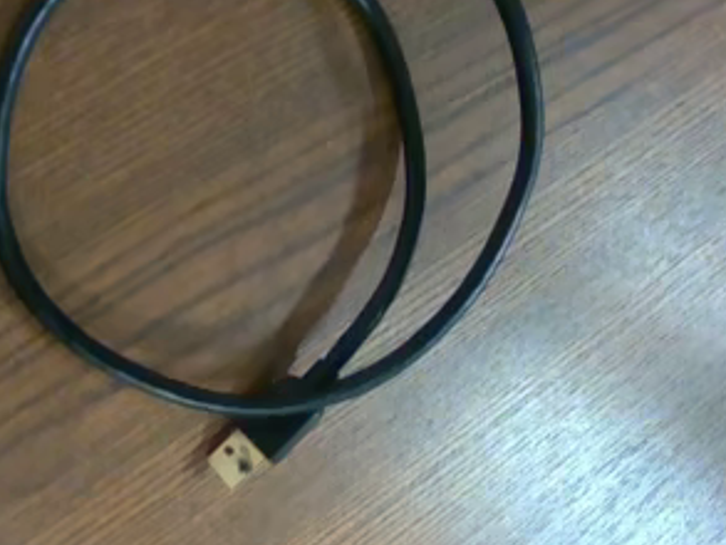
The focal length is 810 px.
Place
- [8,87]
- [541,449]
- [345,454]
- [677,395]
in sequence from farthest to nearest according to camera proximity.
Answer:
1. [677,395]
2. [541,449]
3. [345,454]
4. [8,87]

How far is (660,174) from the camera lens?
269 mm

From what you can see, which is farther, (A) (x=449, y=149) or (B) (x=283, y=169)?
(A) (x=449, y=149)

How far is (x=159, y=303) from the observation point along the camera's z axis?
0.669 feet

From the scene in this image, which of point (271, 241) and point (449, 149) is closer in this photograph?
point (271, 241)

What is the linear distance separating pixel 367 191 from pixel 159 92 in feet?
0.203

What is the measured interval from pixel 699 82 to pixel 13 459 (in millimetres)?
239

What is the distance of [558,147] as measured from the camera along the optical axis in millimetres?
251

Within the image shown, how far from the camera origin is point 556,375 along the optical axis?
0.257 metres

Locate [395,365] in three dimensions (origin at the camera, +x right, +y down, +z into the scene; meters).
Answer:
(0.009, 0.026, 0.227)

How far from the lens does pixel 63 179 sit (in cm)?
19.3

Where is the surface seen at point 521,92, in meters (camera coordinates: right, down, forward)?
(0.045, -0.051, 0.236)

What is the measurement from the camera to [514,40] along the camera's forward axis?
0.232 m

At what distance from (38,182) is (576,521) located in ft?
0.641

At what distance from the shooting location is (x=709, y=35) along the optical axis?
0.273 m

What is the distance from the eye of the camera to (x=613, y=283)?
0.264 meters

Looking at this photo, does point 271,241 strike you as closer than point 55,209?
No

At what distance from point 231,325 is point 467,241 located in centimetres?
7.5

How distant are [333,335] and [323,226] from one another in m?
0.030

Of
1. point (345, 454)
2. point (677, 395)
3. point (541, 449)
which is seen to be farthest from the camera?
point (677, 395)

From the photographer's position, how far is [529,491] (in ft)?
0.839

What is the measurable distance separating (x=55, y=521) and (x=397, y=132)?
13.8 cm

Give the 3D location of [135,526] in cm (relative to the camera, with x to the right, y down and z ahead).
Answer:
(-5.9, 6.6, 20.4)
